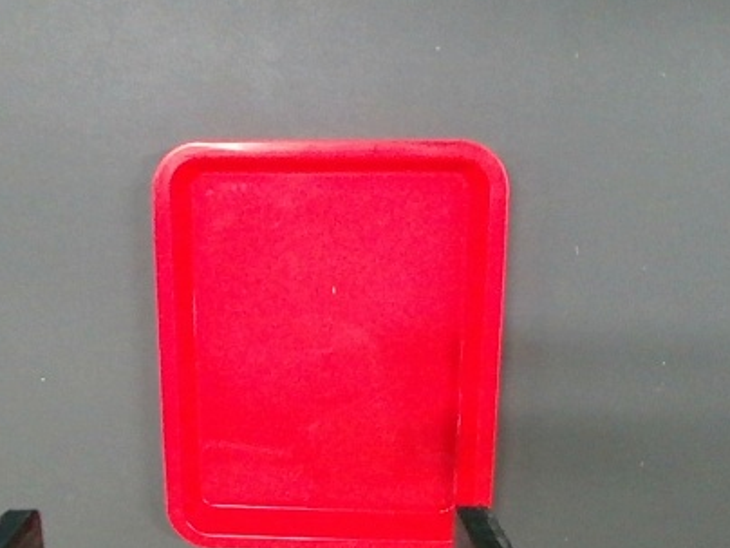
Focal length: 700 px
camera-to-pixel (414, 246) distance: 555 millimetres
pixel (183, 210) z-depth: 536 millimetres
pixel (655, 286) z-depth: 569 millimetres
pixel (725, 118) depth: 549 millimetres
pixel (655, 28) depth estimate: 536 millimetres
